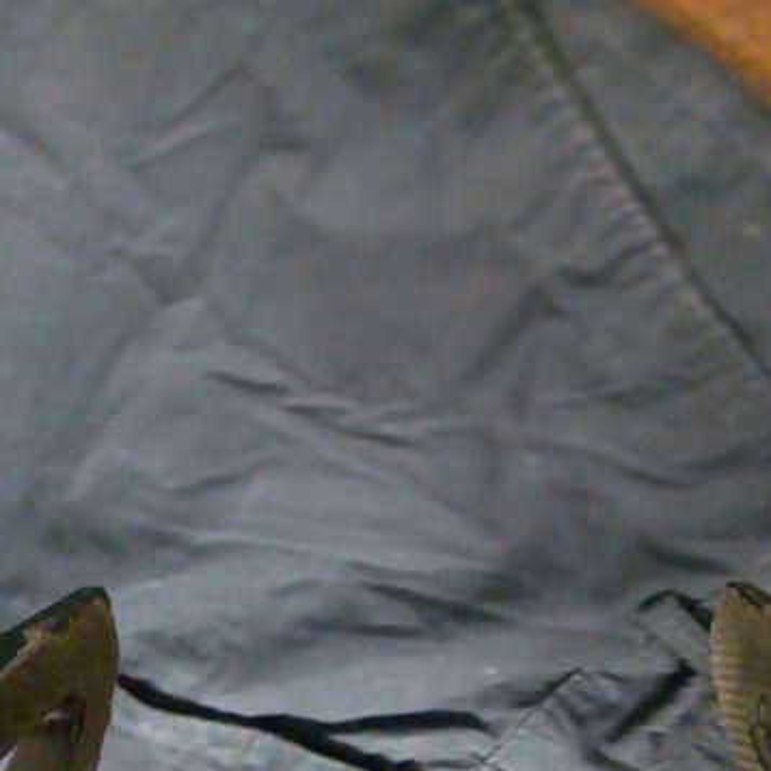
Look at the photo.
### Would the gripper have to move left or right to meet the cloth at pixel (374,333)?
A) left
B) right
A

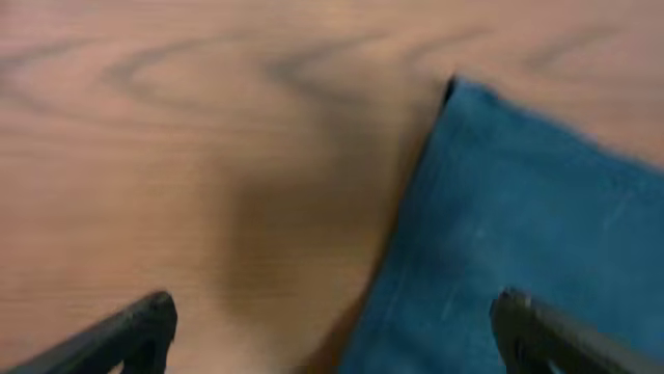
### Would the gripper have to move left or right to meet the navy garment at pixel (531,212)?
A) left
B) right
B

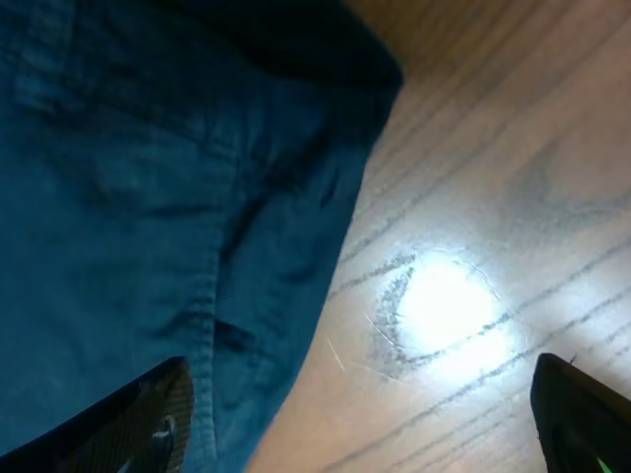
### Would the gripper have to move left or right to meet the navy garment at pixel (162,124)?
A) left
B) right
A

